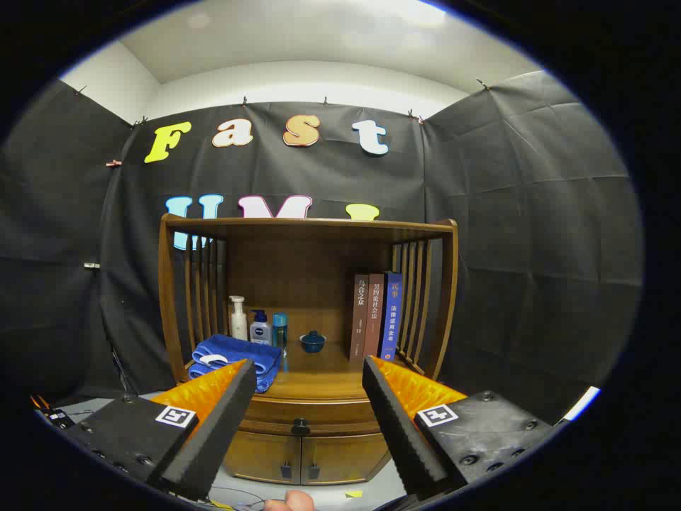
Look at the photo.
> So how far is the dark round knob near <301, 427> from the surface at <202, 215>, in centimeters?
Roughly 102.9 centimetres.
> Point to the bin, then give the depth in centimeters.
I can't spot any bin.
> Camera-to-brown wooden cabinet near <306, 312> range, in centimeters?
I'd say 67.9 centimetres.
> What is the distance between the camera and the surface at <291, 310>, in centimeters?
It's roughly 67.4 centimetres from the lens.
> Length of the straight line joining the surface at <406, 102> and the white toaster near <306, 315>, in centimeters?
This photo doesn't show any white toaster.
